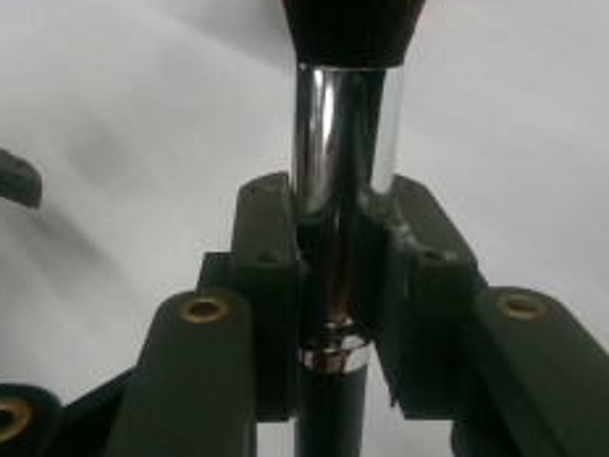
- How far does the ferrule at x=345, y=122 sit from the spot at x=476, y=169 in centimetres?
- ~13.1 centimetres
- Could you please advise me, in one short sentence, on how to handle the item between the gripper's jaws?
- Hold it gently by the handle or metal part and avoid crushing the bristles.
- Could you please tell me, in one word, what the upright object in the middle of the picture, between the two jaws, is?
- Brush
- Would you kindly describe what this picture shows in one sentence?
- A brush with dark bristles, a shiny silver ferrule and a black handle stands upright between two dark gripper jaws, against a pale background.
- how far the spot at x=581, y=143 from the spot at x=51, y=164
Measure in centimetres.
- ~24.6 centimetres
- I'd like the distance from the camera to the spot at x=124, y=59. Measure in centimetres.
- ~30.4 centimetres
